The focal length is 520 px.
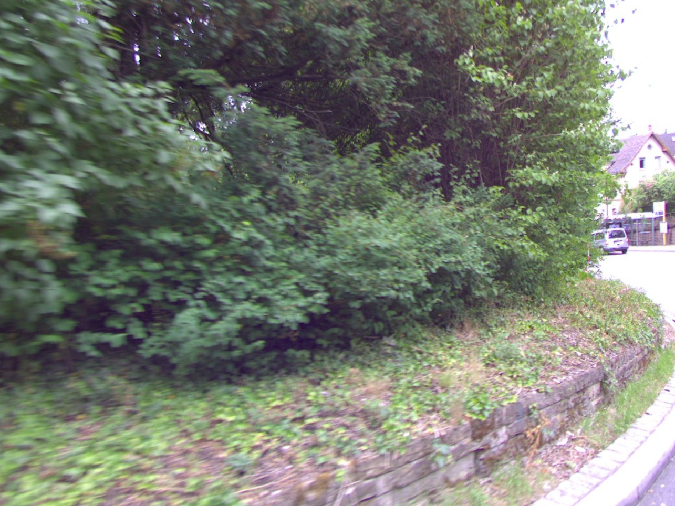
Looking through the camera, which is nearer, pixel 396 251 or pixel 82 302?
pixel 82 302

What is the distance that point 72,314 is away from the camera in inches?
120

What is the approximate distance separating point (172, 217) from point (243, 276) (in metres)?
0.57

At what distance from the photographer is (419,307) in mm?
4888

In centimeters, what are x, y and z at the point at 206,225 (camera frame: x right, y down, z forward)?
(-79, -16, 316)

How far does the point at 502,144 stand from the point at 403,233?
2686mm

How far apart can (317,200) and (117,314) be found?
1.58m

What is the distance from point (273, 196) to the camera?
3.63 meters

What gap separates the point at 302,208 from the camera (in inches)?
150

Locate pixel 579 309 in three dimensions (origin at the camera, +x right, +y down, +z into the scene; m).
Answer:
(2.81, 0.63, 6.08)

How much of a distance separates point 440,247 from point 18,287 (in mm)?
2979

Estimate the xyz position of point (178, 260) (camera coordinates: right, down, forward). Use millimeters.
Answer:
(-937, 42, 3079)

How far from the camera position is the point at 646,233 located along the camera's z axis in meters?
45.2

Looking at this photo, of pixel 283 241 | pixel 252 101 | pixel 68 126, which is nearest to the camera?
pixel 68 126

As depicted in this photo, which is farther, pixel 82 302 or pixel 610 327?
pixel 610 327

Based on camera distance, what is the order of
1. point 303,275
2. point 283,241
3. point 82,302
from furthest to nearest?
point 283,241
point 303,275
point 82,302

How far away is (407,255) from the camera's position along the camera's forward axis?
149 inches

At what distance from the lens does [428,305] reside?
15.0 feet

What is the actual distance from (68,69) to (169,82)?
0.45 m

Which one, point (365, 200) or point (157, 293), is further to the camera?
point (365, 200)

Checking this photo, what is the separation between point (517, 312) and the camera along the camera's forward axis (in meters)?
5.44

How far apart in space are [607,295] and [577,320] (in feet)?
9.70

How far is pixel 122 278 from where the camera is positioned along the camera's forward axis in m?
2.64
